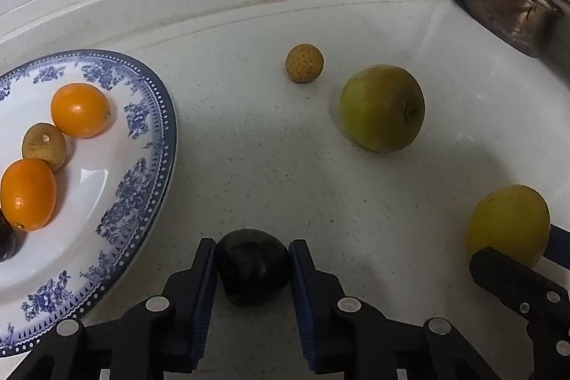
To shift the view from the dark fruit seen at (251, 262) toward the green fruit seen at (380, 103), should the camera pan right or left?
right
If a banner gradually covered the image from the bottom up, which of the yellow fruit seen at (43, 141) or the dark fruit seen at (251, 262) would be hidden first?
the dark fruit
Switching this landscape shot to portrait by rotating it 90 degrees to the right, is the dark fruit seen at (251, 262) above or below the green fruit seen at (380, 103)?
above
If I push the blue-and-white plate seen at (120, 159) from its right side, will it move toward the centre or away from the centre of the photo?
away from the centre
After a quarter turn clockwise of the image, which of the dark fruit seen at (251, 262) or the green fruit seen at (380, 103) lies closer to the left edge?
the dark fruit
